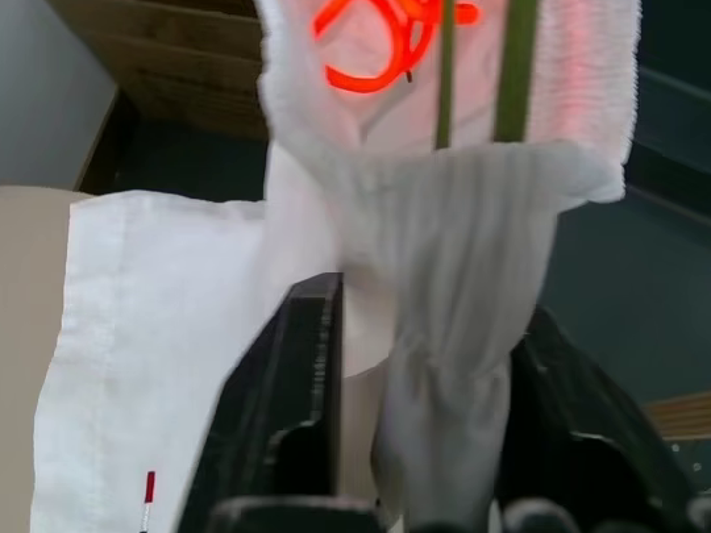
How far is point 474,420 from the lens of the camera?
6.4cm

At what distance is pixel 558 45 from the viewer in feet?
0.287

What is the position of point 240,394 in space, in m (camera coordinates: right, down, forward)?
(-0.014, 0.016, 0.064)

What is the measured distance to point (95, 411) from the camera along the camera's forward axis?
27.0 centimetres

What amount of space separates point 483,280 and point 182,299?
25.4 cm

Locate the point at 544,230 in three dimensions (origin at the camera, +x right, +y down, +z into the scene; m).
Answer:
(0.023, -0.004, 0.063)

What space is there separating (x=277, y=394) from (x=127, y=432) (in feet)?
0.783

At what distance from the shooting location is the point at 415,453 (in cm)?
6.7

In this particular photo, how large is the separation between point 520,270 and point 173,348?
25.0 cm

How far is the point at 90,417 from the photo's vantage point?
10.57 inches

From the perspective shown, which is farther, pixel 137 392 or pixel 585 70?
pixel 137 392

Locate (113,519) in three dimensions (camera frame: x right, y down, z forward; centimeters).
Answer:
(-11.5, 12.1, 24.8)

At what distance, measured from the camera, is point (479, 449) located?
0.064 m

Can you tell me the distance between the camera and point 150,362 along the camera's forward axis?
0.277 m

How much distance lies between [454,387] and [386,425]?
12 mm

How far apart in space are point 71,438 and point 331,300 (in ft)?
0.829

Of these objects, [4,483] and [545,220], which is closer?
[545,220]

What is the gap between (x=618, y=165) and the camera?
8.0cm

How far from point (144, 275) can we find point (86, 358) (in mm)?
54

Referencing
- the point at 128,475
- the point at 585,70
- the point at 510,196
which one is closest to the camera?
the point at 510,196

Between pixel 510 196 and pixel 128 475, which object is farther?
pixel 128 475

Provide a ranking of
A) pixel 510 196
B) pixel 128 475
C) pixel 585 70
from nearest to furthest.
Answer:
pixel 510 196 < pixel 585 70 < pixel 128 475

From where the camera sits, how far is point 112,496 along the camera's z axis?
0.252 meters
